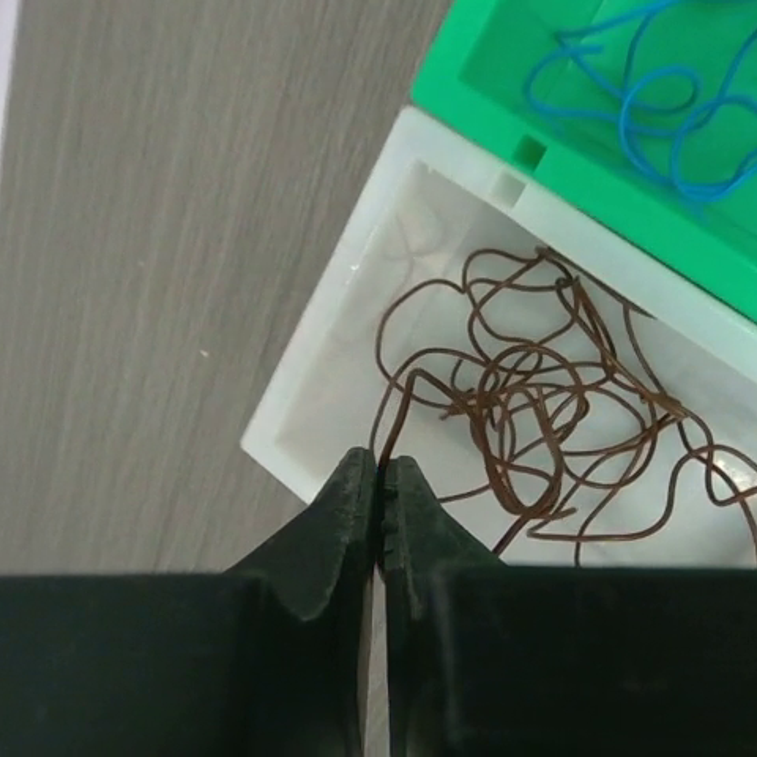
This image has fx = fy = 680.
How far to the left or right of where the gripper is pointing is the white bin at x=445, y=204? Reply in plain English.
About 2.0 cm to the right.

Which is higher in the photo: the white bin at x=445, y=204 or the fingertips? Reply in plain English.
In the photo, the white bin at x=445, y=204 appears higher than the fingertips.

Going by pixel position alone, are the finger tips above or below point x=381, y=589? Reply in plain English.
The finger tips appear above point x=381, y=589 in the picture.

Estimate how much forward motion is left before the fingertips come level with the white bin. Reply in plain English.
8.9 cm in the pointing direction.

